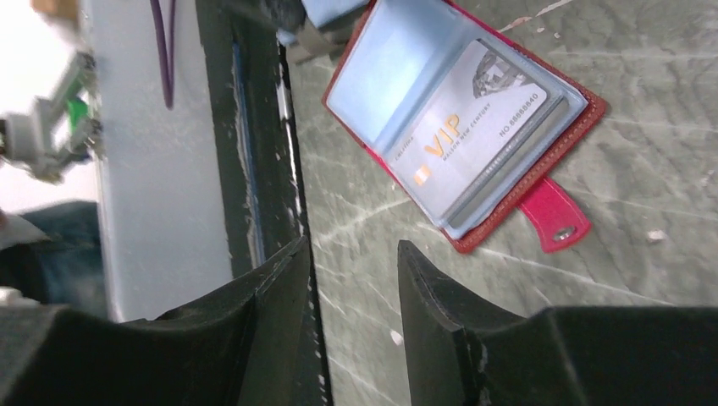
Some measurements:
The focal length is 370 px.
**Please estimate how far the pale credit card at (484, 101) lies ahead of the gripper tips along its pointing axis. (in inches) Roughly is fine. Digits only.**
3

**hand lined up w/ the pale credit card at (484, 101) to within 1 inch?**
no

